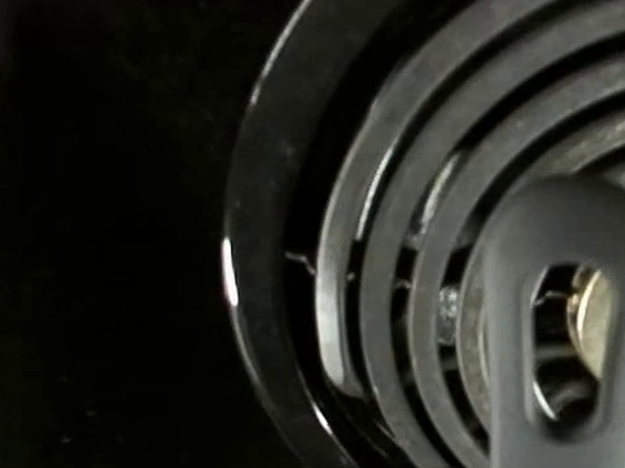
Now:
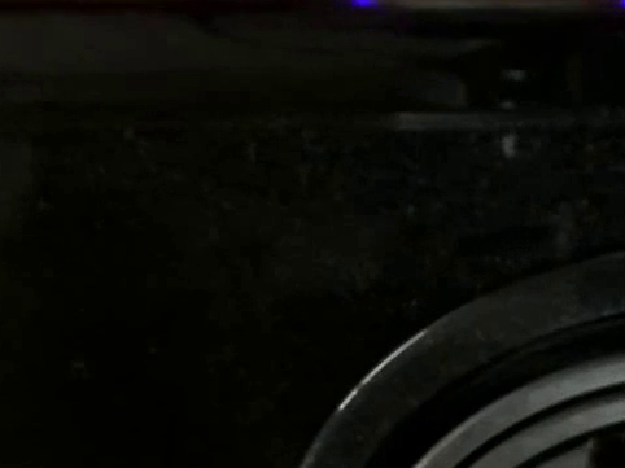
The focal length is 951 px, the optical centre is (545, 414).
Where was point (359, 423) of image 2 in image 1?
[296, 73]
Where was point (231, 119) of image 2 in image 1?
out of view
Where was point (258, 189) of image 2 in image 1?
out of view
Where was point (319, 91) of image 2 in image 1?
out of view
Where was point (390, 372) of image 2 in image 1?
out of view
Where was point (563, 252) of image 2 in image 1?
out of view
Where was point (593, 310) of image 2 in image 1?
out of view
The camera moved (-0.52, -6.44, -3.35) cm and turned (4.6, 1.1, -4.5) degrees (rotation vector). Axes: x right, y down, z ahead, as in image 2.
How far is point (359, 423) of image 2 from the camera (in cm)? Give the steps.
Same point in image 1: (296, 73)
Lens distortion: small
Corrected for the turn = (296, 73) rotated by (-4.6, -1.1, 4.5) degrees = (307, 137)
Shift in y = 137 − 423 = -286 px
Pixels from centre = 137 − 414 = -277 px
Depth = (focal length × move down − pixels from centre × move ahead) ÷ shift = (951 × (-6.44) − (-277) × (-3.35)) ÷ (-286) = (-6124.44 − 927.95) ÷ (-286) = -7052.39 ÷ (-286) = 24.7 cm
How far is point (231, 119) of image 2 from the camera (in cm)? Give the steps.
Same point in image 1: out of view, so can't triangulate
Depth ≈ 20.3 cm
